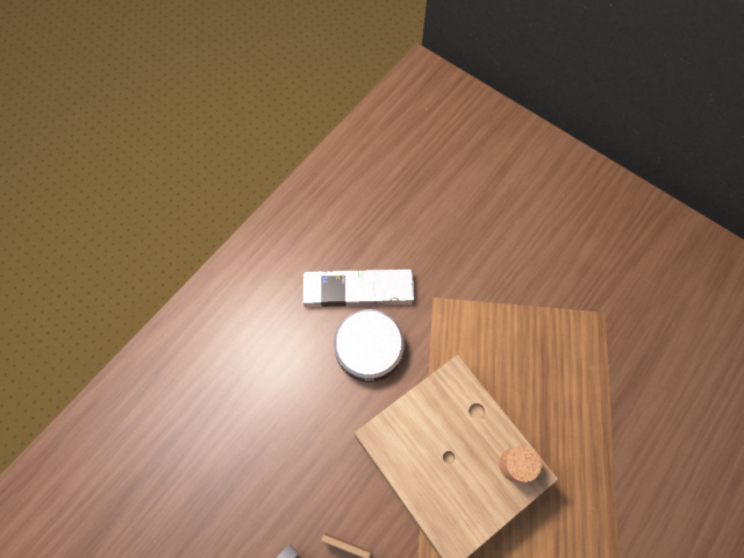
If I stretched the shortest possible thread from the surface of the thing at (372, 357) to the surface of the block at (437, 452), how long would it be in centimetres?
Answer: 3.4
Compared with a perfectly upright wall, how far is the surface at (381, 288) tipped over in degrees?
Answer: 90
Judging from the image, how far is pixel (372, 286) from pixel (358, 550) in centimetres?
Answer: 30.3
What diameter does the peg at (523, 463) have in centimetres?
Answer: 3.5
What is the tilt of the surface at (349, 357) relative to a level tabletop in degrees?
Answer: 1
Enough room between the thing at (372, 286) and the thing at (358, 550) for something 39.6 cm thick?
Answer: No
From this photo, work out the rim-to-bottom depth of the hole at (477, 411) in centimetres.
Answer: 1.0
